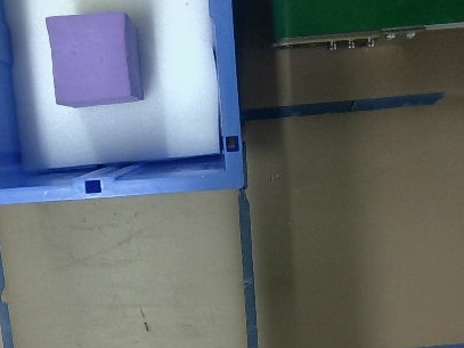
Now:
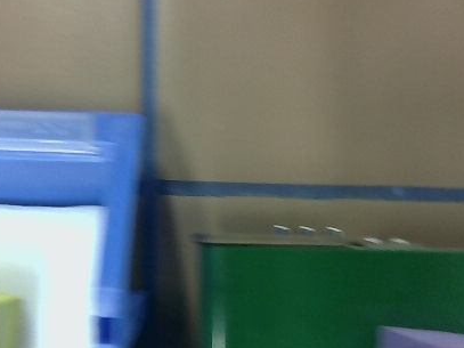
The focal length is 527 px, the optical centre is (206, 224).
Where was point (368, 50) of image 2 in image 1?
out of view
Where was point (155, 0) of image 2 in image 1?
out of view
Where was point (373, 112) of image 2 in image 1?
out of view
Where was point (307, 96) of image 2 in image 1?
out of view
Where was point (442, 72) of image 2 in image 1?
out of view
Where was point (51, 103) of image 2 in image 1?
out of view
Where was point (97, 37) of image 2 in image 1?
out of view
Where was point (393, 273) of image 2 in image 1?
out of view
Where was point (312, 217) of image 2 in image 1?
out of view
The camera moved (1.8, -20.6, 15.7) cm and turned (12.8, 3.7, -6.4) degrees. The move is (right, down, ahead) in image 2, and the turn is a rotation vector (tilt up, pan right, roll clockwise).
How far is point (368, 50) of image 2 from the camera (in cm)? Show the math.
Match in image 1: out of view, so can't triangulate
Depth: about 35.1 cm
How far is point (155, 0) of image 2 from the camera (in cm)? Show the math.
Match in image 1: out of view, so can't triangulate
Depth: about 34.8 cm
